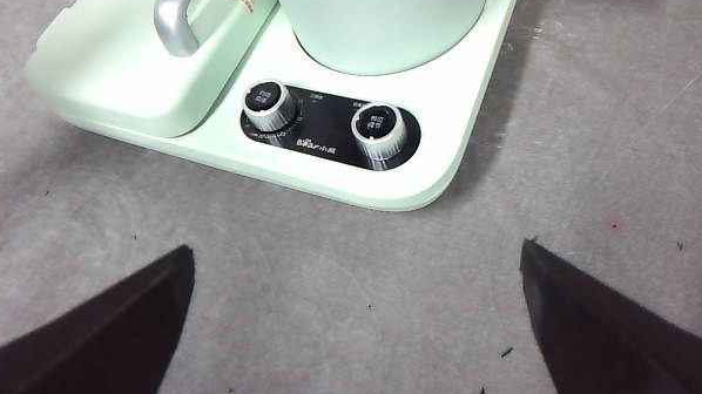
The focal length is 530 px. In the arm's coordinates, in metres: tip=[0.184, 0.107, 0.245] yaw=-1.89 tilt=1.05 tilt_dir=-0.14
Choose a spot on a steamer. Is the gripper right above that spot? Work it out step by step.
Steamer: at (383, 8)
Where the gripper would land: below the image
Gap right in the image ≈ -0.013 m
Gap up in the image ≈ 0.206 m
Image right, in the arm's axes = (cos(yaw), sin(yaw)) = (cos(-1.89), sin(-1.89)) = (-0.314, -0.949)
Image up, in the arm's axes = (-sin(yaw), cos(yaw)) = (0.949, -0.314)
Move = gap right × image right + gap up × image up = -0.013 × (-0.314, -0.949) + 0.206 × (0.949, -0.314) = (0.200, -0.052) m
Goal = tip + move = (0.184, 0.107) + (0.200, -0.052) = (0.384, 0.055) m
Length of the move = √(0.200² + (-0.052)²) = 0.207 m
Lined up (within 0.02 m)? 0.207 ≥ 0.02, so no
